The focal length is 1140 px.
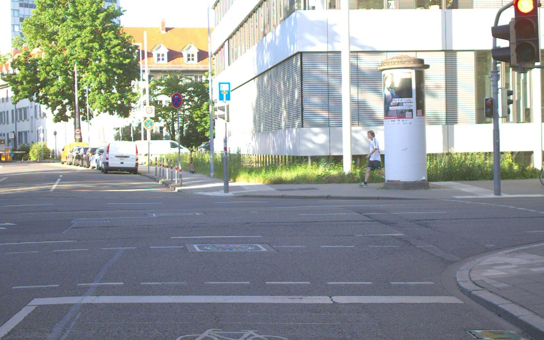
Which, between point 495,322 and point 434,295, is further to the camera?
point 434,295

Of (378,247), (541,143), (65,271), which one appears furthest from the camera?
(541,143)

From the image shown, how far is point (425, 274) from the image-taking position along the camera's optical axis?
543 inches

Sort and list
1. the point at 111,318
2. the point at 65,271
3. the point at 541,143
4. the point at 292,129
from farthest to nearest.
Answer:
the point at 292,129
the point at 541,143
the point at 65,271
the point at 111,318

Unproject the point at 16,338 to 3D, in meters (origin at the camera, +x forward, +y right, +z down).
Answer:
(9.33, -2.09, 1.37)

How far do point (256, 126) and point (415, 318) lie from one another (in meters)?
58.7

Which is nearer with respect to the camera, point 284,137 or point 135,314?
point 135,314

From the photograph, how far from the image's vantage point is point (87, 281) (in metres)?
12.9

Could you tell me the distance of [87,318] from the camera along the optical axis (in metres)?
10.1

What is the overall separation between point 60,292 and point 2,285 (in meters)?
1.09

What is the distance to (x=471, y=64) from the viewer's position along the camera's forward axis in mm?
47741

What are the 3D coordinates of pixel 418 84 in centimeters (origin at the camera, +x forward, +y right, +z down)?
(3608, 463, -269)

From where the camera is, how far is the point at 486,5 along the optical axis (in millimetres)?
47829

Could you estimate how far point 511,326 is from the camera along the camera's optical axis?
33.4ft

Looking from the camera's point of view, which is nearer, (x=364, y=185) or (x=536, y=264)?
(x=536, y=264)

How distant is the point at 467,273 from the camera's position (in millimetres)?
14008

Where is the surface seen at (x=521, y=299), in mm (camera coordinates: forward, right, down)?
(11252, 2458, 1266)

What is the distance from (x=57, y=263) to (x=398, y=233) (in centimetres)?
641

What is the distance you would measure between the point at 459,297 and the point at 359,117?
31394 mm

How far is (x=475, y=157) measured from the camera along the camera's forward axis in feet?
133

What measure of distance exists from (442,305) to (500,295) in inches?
32.6

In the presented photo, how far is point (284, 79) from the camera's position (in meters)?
55.4

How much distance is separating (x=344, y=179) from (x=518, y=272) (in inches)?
1053
